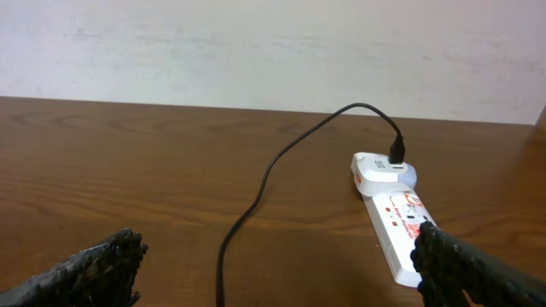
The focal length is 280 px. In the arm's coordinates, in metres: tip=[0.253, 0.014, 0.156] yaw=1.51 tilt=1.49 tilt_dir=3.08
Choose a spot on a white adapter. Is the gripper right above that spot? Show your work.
White adapter: pixel (386, 180)
Where the gripper would land: below the picture
Gap right in the picture ~ 0.139 m
Gap up in the picture ~ 0.209 m
Picture right, in the arm's axes = (cos(yaw), sin(yaw)) = (cos(1.51), sin(1.51)) = (0.061, 0.998)
Picture up, in the arm's axes = (-sin(yaw), cos(yaw)) = (-0.998, 0.061)
Move = gap right * picture right + gap up * picture up = 0.139 * (0.061, 0.998) + 0.209 * (-0.998, 0.061) = (-0.200, 0.151) m
Target = tip + move = (0.253, 0.014) + (-0.200, 0.151) = (0.053, 0.165) m
Length of the move = sqrt((-0.200)**2 + 0.151**2) = 0.251 m
Lined up (within 0.02 m)? 0.251 >= 0.02, so no
